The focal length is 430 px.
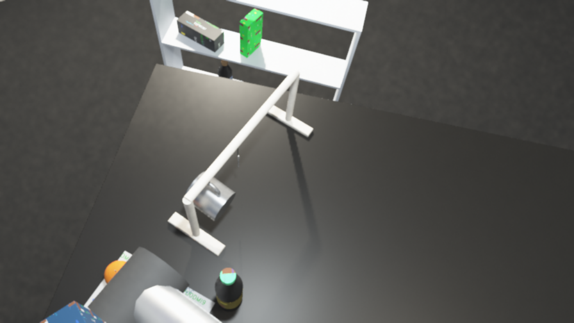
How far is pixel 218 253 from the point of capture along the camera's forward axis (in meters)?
1.073

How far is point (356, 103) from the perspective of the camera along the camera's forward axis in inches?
99.57

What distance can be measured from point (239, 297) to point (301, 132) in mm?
535

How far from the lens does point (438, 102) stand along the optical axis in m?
2.595

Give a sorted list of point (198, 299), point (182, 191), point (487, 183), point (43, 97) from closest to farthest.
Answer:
point (198, 299) < point (182, 191) < point (487, 183) < point (43, 97)

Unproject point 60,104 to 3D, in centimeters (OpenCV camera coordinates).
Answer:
(-122.9, -30.8, 232.6)

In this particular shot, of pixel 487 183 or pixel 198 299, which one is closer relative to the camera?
pixel 198 299

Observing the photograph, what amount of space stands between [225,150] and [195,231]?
0.755 feet

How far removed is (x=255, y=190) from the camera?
1.178 meters

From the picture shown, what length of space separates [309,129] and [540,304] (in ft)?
2.516

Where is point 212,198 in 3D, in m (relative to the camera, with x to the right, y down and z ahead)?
(-0.173, 0.087, 0.994)

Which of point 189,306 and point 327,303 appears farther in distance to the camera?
point 327,303

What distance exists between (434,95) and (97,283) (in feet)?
7.238

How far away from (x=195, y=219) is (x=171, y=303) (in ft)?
1.437

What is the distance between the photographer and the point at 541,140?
2531 mm

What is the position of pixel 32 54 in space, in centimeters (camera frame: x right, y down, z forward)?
(-146.7, -61.8, 247.0)

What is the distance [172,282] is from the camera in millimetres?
600

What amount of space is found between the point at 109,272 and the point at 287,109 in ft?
2.062

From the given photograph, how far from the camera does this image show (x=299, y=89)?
8.326 ft

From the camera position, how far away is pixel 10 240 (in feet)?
6.419

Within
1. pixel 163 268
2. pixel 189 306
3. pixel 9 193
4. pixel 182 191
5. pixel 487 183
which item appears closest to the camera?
pixel 189 306

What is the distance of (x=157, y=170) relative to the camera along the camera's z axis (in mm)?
1178

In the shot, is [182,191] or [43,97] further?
[43,97]
